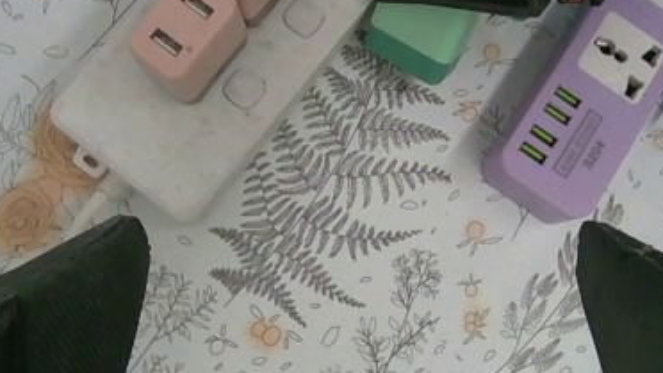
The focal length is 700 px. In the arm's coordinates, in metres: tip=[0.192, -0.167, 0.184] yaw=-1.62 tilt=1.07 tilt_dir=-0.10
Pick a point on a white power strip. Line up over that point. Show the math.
White power strip: at (175, 152)
Where the gripper would land: (326, 263)
Offset right in the picture ≈ -0.065 m
Offset up in the picture ≈ 0.044 m
Picture right, in the arm's axes = (cos(yaw), sin(yaw)) = (cos(-1.62), sin(-1.62)) = (-0.049, -0.999)
Picture up, in the arm's axes = (-sin(yaw), cos(yaw)) = (0.999, -0.049)
Move = offset right · picture right + offset up · picture up = -0.065 · (-0.049, -0.999) + 0.044 · (0.999, -0.049) = (0.047, 0.063) m
Goal = tip + move = (0.192, -0.167) + (0.047, 0.063) = (0.239, -0.104) m
Distance to move = √(0.047² + 0.063²) = 0.079 m
Lined up before the move (within 0.02 m)? 0.079 ≥ 0.02, so no
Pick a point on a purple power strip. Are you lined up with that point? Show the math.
Purple power strip: at (564, 145)
Where the gripper would land: (326, 263)
Offset right in the picture ≈ 0.105 m
Offset up in the picture ≈ 0.051 m
Picture right, in the arm's axes = (cos(yaw), sin(yaw)) = (cos(-1.62), sin(-1.62)) = (-0.049, -0.999)
Picture up, in the arm's axes = (-sin(yaw), cos(yaw)) = (0.999, -0.049)
Move = offset right · picture right + offset up · picture up = 0.105 · (-0.049, -0.999) + 0.051 · (0.999, -0.049) = (0.046, -0.107) m
Goal = tip + move = (0.192, -0.167) + (0.046, -0.107) = (0.238, -0.274) m
Distance to move = √(0.046² + (-0.107)²) = 0.116 m
Lined up (within 0.02 m)? 0.116 ≥ 0.02, so no
